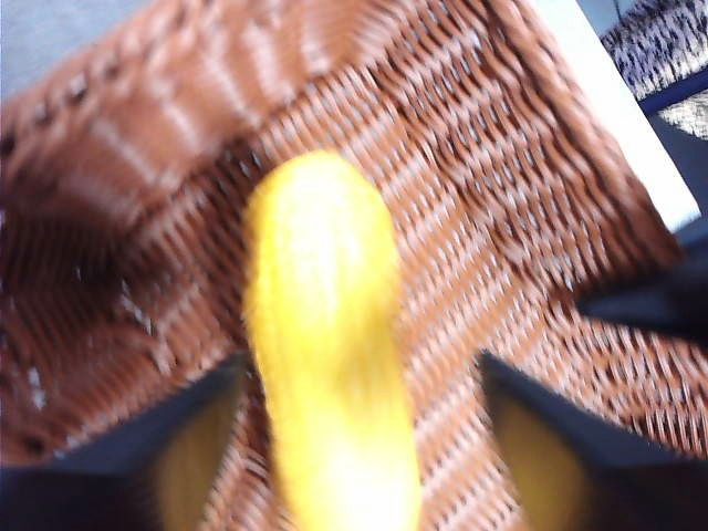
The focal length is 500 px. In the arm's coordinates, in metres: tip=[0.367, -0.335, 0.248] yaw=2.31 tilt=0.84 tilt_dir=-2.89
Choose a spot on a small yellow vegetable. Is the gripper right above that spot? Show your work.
Small yellow vegetable: pixel (326, 333)
Going straight down, the gripper lands at: (291, 390)
Gap right in the picture ≈ 0.008 m
Gap up in the picture ≈ 0.019 m
Picture right, in the arm's axes = (cos(yaw), sin(yaw)) = (cos(2.31), sin(2.31)) = (-0.674, 0.739)
Picture up, in the arm's axes = (-sin(yaw), cos(yaw)) = (-0.739, -0.674)
Move = gap right × picture right + gap up × picture up = 0.008 × (-0.674, 0.739) + 0.019 × (-0.739, -0.674) = (-0.019, -0.007) m
Goal = tip + move = (0.367, -0.335) + (-0.019, -0.007) = (0.348, -0.342) m
Distance to move = √((-0.019)² + (-0.007)²) = 0.02025 m
Lined up (within 0.02 m)? 0.02025 ≥ 0.02, so no
